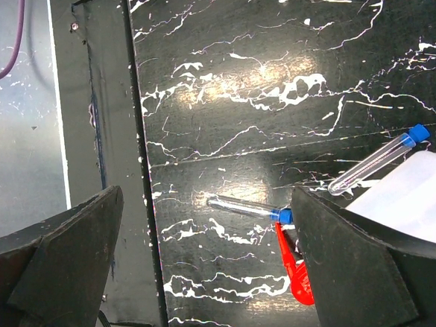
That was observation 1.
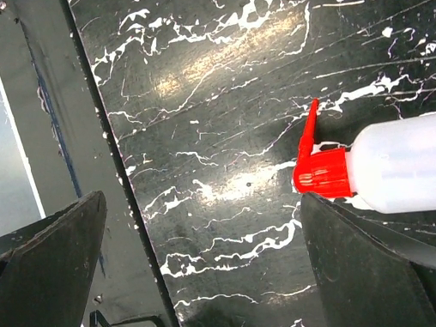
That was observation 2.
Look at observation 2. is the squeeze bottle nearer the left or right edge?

right

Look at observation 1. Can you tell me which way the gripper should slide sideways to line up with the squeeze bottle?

right

